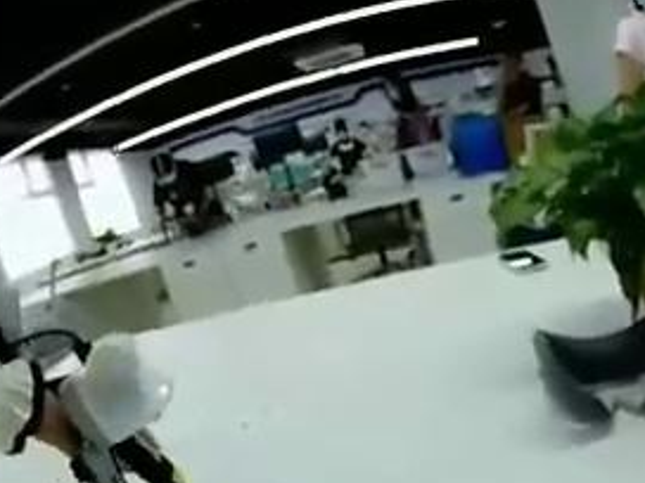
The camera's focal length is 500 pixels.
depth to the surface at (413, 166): 3.23 m
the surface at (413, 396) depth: 0.57 m
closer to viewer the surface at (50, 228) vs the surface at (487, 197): the surface at (487, 197)
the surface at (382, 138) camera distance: 3.93 m
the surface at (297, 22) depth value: 3.92 m
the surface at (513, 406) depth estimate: 0.49 m
